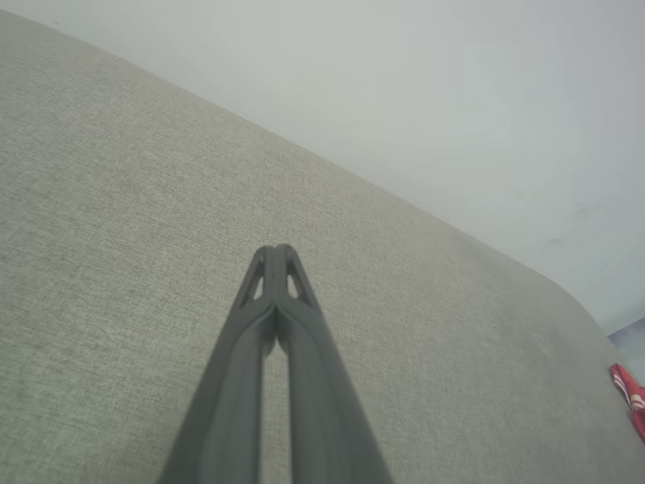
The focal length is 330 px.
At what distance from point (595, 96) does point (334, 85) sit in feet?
1.58

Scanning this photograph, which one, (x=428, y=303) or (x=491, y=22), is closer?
(x=428, y=303)

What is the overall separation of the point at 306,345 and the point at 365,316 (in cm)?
20.6

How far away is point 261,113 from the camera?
614 mm

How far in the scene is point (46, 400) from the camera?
0.13 meters

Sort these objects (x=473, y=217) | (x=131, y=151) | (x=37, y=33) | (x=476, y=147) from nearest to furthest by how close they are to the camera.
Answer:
(x=131, y=151)
(x=37, y=33)
(x=476, y=147)
(x=473, y=217)

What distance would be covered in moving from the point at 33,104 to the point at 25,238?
146 mm

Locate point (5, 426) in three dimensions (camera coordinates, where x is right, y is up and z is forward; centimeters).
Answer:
(-13.0, -7.7, 12.1)

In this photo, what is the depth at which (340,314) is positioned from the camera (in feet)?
0.84

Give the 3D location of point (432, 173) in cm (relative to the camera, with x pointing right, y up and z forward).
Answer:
(22.8, 14.4, 71.1)

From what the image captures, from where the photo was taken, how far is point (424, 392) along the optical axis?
254 mm

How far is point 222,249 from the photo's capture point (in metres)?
0.24

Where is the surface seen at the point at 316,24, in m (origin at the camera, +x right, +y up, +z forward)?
(-0.009, 0.359, 0.528)

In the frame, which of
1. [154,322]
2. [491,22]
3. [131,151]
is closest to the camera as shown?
[154,322]

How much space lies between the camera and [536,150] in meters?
0.69

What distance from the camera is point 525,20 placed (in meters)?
0.54

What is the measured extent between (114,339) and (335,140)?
1.875 feet

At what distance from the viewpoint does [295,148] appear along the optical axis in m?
0.45

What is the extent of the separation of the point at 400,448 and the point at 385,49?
1.887 ft

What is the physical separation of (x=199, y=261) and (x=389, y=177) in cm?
56.3

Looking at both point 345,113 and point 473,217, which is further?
point 473,217

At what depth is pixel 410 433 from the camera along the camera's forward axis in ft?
0.75

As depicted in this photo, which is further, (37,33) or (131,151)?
(37,33)
